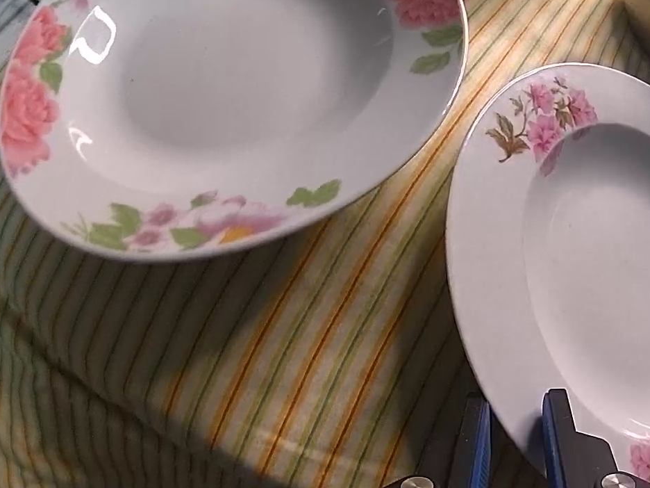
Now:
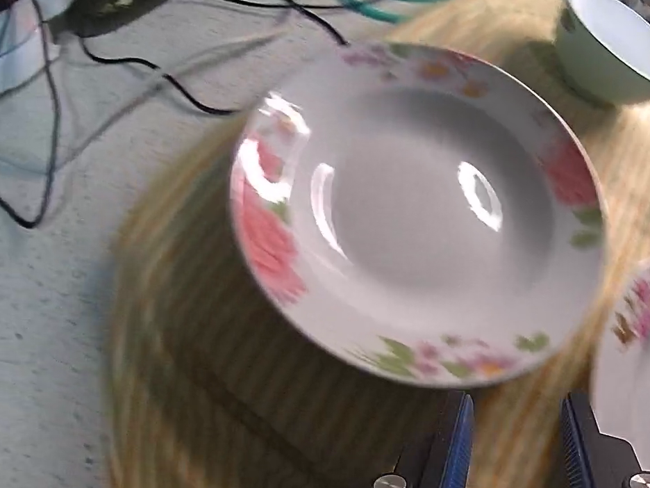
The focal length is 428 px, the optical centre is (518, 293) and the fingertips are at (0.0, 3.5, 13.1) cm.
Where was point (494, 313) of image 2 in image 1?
[287, 162]
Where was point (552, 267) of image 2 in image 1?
[378, 99]
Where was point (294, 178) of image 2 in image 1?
[81, 46]
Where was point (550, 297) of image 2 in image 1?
[366, 134]
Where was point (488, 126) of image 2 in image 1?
out of view
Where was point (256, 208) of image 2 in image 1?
[27, 81]
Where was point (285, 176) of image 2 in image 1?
[72, 45]
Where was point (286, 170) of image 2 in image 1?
[74, 39]
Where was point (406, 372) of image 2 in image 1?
[119, 244]
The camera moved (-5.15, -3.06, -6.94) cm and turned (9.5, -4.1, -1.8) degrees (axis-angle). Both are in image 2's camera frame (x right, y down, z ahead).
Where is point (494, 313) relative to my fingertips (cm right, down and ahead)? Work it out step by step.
Same point in image 1: (287, 162)
Lens distortion: too large to triangulate
Depth ~ 19.1 cm
Right of the camera = (x - centre x) * depth / focal length = (494 - 518) * 19.1 / 428 = -1.1 cm
Down from the camera = (y - centre y) * depth / focal length = (313 - 293) * 19.1 / 428 = 0.9 cm
From the fingertips = (right, down, depth) - fingertips = (-1.1, 0.9, 19.1) - (0.0, 3.5, 13.1) = (-1.1, -2.6, 6.0) cm
Between the fingers? no
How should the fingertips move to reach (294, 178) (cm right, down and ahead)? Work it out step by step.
Same point in image 1: (81, 46)
Lens distortion: too large to triangulate
Depth ~ 16.2 cm
Right of the camera ~ -9.7 cm
Down from the camera ~ -5.0 cm
From the fingertips = (right, down, depth) - fingertips = (-9.7, -5.0, 16.2) - (0.0, 3.5, 13.1) = (-9.7, -8.5, 3.1) cm
Between the fingers? no
